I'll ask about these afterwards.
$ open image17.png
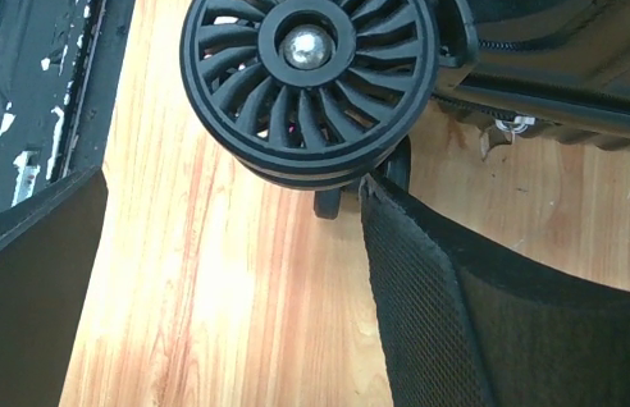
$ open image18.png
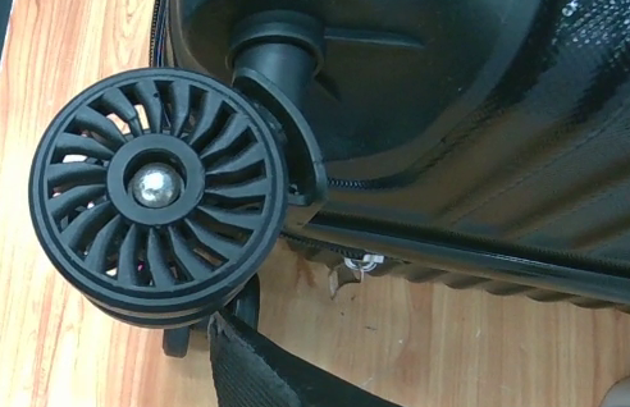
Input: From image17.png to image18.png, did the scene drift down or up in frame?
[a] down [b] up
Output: a
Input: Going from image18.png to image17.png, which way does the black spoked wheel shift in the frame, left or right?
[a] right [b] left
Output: a
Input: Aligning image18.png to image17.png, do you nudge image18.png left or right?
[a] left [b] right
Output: b
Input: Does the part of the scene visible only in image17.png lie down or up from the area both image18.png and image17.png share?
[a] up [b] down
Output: b
